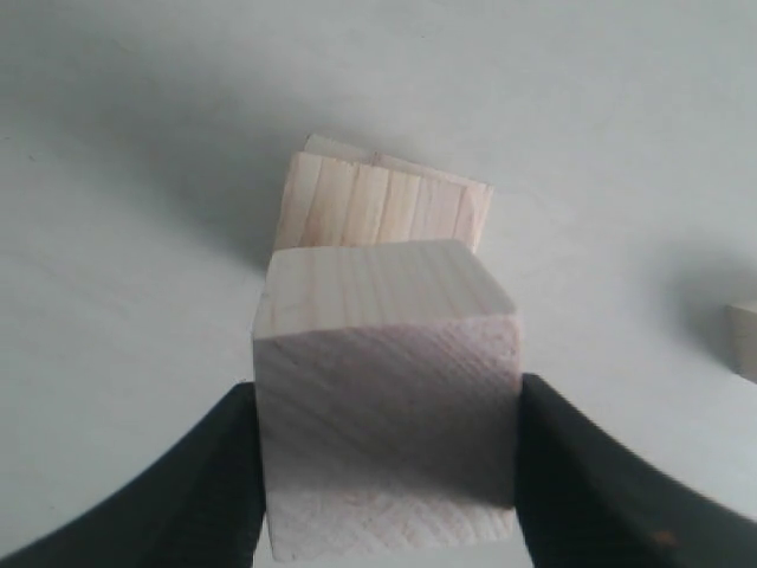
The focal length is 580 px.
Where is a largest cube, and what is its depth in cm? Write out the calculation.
Pixel: (387, 373)
Edges: (258, 406), (518, 391)
Size in pixels = √((518 − 258)² + (406 − 391)²) = 260 px
Actual size ≈ 4.7 cm
Distance from the camera = focal length × actual size / size in pixels = 580 × 4.7 / 260 = 10.5 cm
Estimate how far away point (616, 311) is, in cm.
31.3
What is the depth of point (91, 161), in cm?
32.8
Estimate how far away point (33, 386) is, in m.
0.340
